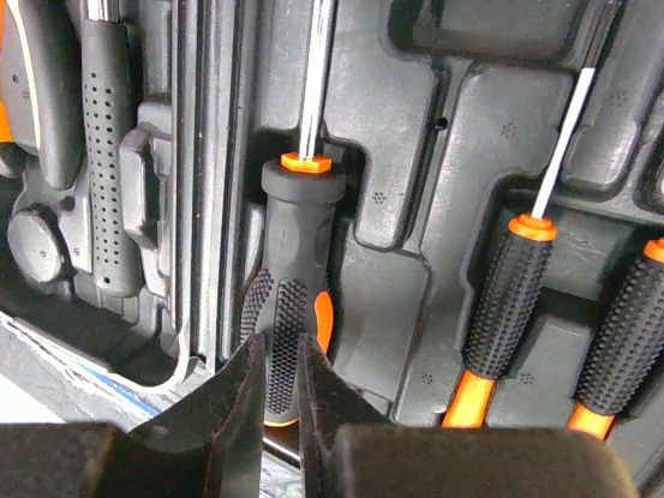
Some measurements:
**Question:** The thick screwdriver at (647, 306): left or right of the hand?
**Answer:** Right.

